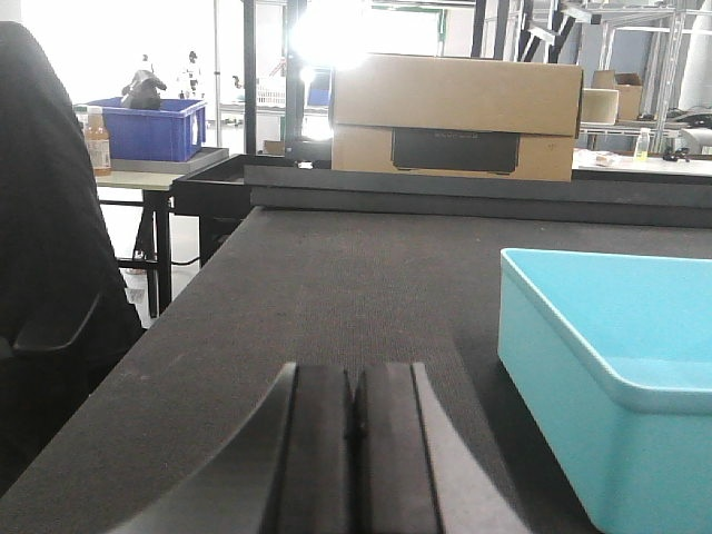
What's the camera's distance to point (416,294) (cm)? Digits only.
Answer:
65.5
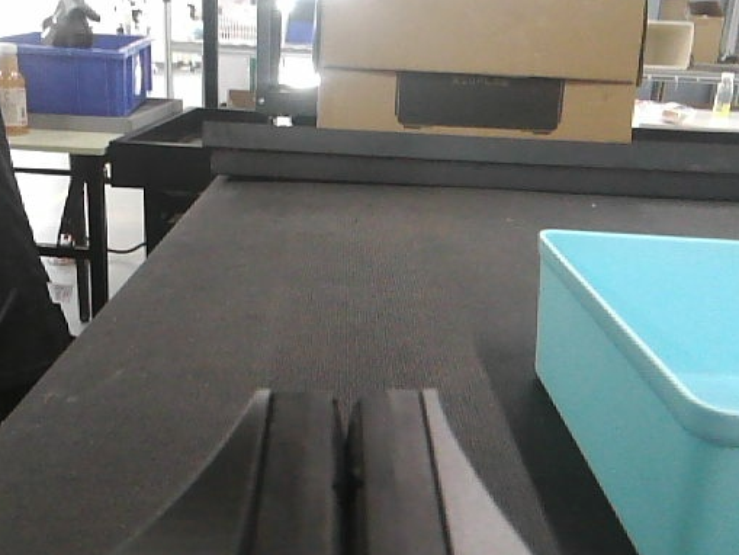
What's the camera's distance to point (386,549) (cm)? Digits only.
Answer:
7.8
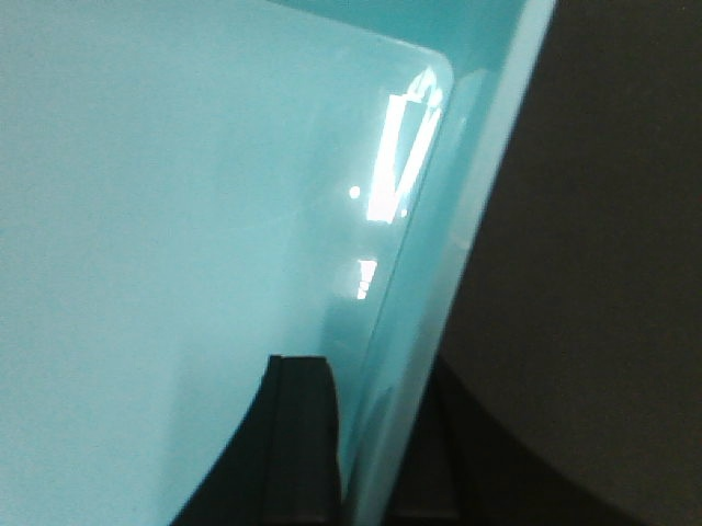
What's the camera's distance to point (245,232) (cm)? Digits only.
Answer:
16.5
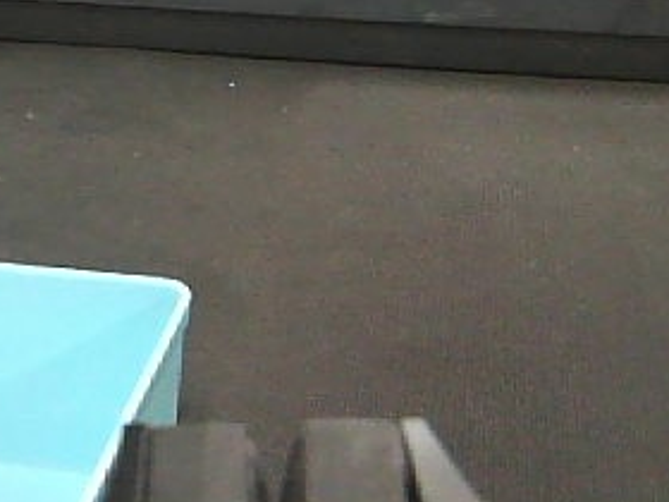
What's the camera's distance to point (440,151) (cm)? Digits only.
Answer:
85.5
